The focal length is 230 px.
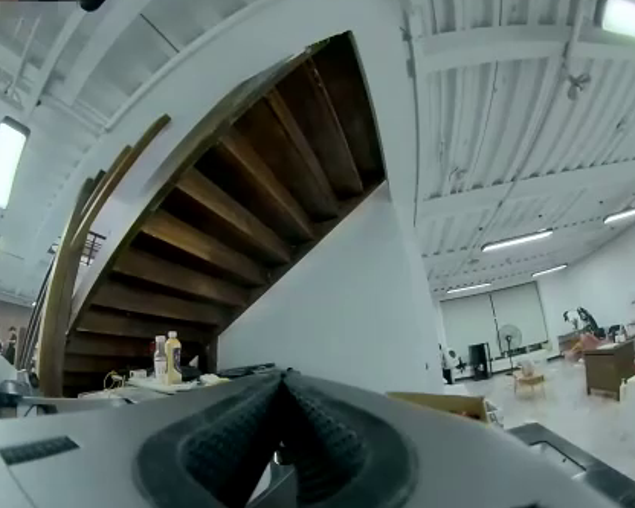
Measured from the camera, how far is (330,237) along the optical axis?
199.9 centimetres

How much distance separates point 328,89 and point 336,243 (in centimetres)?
116.0

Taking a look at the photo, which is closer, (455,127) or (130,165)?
(130,165)

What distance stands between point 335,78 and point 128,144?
1.301 metres

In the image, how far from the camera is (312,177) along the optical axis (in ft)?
4.825

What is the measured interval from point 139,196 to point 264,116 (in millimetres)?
731

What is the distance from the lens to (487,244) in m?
3.260

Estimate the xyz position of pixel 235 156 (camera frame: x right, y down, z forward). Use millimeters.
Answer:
(-382, -475, 1021)

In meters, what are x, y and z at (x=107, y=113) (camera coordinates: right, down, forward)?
(-1.407, -1.008, 1.076)

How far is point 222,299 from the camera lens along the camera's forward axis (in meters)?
1.689

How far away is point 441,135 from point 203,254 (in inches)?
78.99

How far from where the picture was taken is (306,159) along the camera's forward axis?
1.325m

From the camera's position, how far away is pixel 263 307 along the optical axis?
194.9 cm

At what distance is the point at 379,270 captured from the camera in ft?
5.919

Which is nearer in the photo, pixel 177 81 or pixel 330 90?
pixel 177 81

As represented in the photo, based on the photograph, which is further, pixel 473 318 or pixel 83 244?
pixel 473 318

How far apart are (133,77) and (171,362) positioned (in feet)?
5.330

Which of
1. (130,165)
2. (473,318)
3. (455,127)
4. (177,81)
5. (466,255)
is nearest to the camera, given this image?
(177,81)

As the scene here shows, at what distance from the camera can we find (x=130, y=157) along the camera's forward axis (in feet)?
3.285

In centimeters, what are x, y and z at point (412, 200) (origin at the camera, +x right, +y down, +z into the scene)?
(89.9, -50.2, 210.9)

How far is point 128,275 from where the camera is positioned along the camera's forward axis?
1.041 m

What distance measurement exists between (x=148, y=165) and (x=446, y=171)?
8.387 feet

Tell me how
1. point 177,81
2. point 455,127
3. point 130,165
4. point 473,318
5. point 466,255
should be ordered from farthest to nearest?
point 473,318
point 466,255
point 455,127
point 130,165
point 177,81
